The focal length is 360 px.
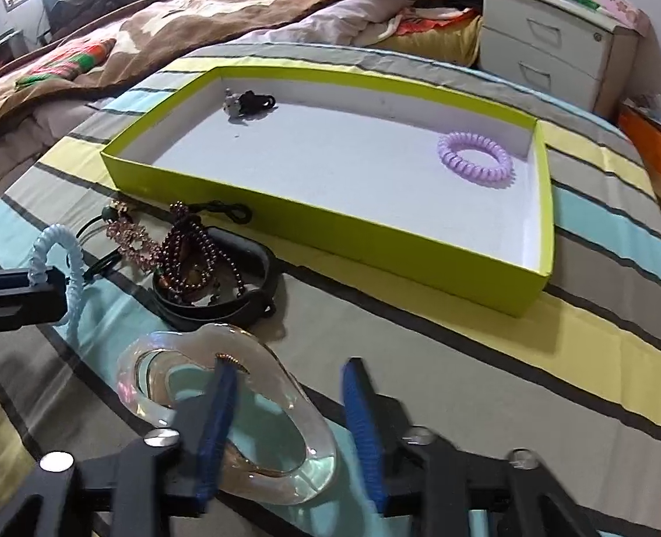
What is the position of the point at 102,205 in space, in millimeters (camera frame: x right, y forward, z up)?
(-163, 219, 47)

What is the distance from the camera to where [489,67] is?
86.0cm

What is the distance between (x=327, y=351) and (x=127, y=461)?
0.099 meters

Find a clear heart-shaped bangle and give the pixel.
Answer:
[231, 413]

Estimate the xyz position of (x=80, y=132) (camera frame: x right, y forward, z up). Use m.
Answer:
(-0.268, 0.302, 0.154)

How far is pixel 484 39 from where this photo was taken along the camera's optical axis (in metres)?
0.810

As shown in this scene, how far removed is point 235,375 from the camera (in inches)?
4.14

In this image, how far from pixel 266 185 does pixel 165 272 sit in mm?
86

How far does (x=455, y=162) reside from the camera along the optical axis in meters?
0.214

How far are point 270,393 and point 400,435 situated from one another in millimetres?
48

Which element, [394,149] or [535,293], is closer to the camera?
[535,293]

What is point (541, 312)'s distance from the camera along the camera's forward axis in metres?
0.157

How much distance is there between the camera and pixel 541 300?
161mm

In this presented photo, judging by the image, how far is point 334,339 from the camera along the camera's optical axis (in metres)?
0.154

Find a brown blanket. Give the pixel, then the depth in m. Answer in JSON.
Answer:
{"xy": [173, 22], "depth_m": 0.687}

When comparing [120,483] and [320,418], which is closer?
[120,483]

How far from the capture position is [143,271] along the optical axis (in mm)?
180

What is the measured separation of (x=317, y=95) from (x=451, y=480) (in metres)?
0.280

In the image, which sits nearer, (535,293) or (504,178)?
(535,293)
